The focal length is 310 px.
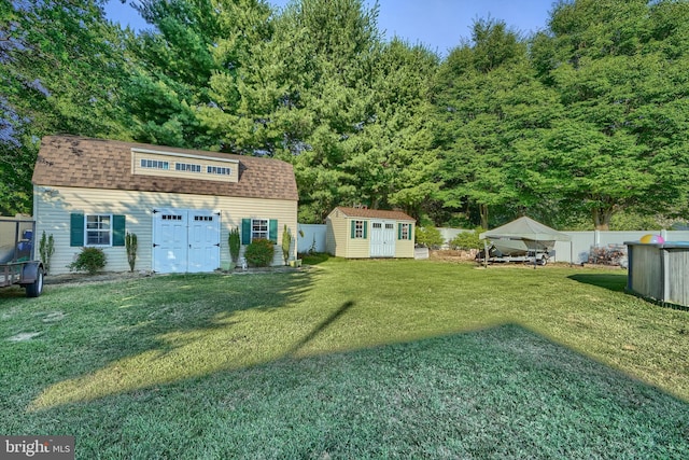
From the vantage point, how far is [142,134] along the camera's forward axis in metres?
15.5

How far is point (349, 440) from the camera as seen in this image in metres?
2.18

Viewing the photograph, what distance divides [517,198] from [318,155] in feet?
42.6

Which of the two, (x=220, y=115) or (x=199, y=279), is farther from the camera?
(x=220, y=115)

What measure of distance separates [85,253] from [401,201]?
16.7 m

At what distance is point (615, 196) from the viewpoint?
54.1 feet

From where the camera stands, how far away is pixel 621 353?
12.6 ft

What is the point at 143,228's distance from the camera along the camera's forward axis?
1062cm

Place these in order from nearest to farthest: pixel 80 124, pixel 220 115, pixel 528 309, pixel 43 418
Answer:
pixel 43 418 < pixel 528 309 < pixel 80 124 < pixel 220 115

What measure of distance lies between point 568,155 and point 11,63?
21694 millimetres

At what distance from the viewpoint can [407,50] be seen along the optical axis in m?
22.5

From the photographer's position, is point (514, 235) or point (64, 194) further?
point (514, 235)

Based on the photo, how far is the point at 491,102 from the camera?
71.4 ft

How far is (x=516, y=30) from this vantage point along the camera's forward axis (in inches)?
933

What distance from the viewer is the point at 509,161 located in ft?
64.5

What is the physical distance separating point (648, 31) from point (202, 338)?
81.7 ft

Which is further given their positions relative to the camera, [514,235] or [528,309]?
[514,235]

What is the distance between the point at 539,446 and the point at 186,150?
13.1m

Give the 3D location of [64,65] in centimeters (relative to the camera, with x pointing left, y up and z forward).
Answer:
(666, 391, 741)

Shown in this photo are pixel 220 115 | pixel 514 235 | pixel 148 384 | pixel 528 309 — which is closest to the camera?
pixel 148 384

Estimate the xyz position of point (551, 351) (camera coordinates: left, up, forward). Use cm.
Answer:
(-257, -151, 387)

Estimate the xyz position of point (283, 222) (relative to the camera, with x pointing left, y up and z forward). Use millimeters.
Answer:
(2557, 317, 13117)

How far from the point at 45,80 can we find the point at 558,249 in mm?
20869
